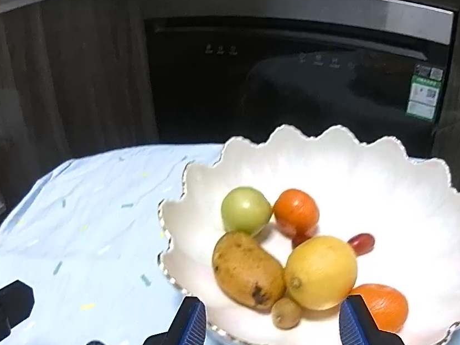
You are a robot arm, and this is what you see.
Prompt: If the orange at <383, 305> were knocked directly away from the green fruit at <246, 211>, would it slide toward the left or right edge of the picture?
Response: right

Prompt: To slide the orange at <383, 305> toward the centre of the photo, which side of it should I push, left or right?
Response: right

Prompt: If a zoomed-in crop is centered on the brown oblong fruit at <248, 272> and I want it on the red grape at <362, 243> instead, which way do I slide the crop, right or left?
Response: right

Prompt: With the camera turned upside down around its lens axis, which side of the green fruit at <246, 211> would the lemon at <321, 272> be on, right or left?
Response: left

